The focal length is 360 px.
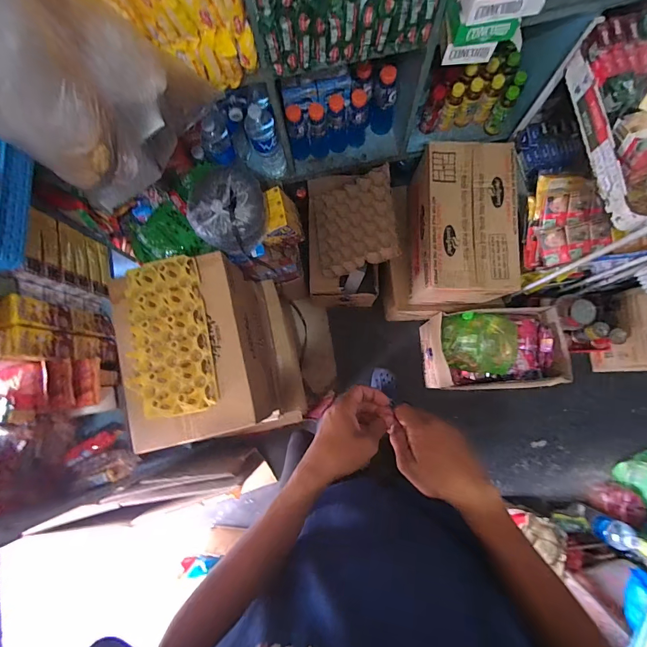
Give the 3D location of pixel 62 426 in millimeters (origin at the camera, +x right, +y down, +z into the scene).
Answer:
(-519, 206, 724)

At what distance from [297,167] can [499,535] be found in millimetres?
1049

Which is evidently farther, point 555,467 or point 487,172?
point 555,467

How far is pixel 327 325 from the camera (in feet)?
4.608

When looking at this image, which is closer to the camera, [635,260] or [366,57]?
[366,57]

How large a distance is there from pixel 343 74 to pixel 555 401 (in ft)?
4.272

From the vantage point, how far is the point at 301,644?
0.803 ft

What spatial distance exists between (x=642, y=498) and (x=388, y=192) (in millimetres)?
1278

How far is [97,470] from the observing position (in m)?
0.705

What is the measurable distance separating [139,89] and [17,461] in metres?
0.656

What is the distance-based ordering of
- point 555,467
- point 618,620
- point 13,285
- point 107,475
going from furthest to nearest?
1. point 555,467
2. point 618,620
3. point 107,475
4. point 13,285

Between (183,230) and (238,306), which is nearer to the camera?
(238,306)

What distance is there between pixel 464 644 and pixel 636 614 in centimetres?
90.5

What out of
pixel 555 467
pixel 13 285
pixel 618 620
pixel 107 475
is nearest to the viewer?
pixel 13 285

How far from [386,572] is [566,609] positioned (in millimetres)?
180

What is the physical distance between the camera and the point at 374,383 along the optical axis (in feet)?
4.395

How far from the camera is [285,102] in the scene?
937mm

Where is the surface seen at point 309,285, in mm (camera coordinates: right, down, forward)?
(-48, -129, 1249)

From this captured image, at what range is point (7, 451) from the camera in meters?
0.634

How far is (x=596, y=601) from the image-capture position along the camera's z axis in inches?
34.45

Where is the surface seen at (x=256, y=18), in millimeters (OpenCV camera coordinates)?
(-112, -509, 606)

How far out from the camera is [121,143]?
0.560 metres

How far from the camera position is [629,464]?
4.002 feet
